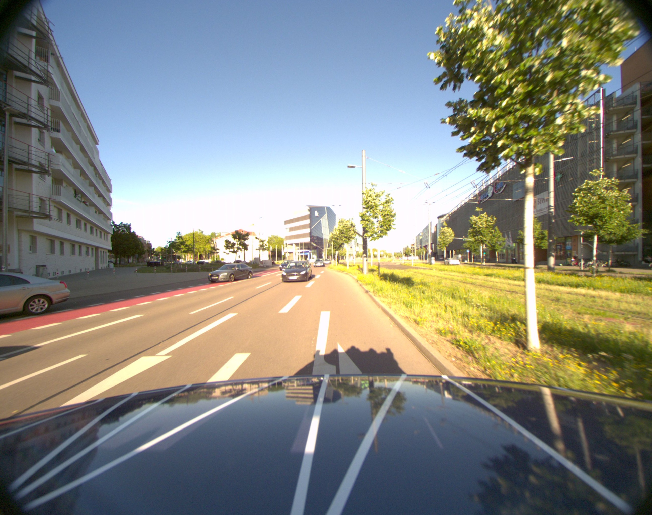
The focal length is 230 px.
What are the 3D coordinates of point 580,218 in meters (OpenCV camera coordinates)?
(15.57, -2.55, 14.06)

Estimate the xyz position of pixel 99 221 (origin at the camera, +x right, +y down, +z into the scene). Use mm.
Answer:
(-33419, -5606, 33552)

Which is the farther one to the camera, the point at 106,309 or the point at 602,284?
the point at 602,284

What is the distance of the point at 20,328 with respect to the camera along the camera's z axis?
650cm

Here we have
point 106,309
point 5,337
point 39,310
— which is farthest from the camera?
point 106,309

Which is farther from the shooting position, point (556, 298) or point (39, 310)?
point (556, 298)

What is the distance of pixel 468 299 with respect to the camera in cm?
837

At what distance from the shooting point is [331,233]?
37295 mm

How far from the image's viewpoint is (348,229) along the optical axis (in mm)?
25948

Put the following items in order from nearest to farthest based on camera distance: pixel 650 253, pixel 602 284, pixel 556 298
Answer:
pixel 556 298 < pixel 602 284 < pixel 650 253

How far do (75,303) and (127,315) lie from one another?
17.4ft

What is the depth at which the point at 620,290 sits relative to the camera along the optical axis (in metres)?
9.86

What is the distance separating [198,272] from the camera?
28.8 metres

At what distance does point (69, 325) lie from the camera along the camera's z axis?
21.6 ft

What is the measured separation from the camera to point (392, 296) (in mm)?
9051

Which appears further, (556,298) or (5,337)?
(556,298)

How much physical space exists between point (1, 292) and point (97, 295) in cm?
678

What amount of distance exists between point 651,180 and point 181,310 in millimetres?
53060

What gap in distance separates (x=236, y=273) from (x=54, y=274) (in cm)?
1862

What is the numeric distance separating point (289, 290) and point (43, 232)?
21.1 metres

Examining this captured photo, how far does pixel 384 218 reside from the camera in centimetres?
1388

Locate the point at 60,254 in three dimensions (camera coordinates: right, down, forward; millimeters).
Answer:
(-26591, -550, 22859)

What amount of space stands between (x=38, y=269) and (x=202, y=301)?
19.8 m
